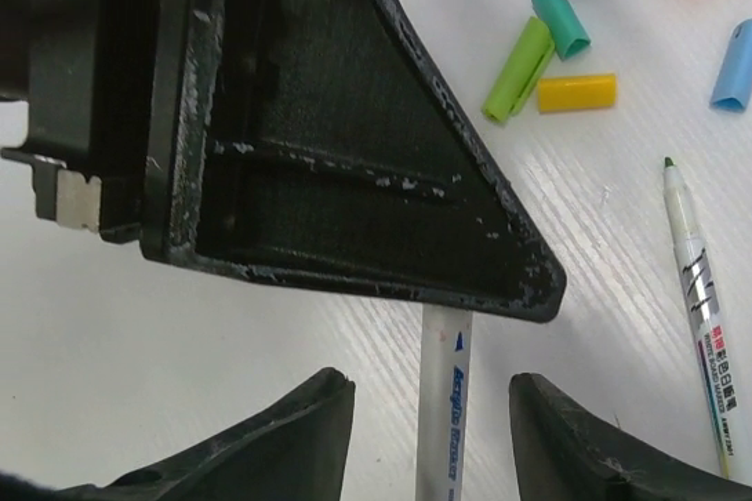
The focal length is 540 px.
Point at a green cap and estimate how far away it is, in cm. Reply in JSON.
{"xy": [529, 60], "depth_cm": 21.6}
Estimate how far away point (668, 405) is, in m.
0.205
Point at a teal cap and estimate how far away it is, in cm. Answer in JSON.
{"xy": [553, 7], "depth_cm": 21.2}
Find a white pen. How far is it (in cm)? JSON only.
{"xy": [704, 308], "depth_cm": 20.3}
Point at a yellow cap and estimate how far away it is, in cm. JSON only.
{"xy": [589, 91], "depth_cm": 20.9}
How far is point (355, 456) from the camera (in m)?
0.239
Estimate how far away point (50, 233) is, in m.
0.289
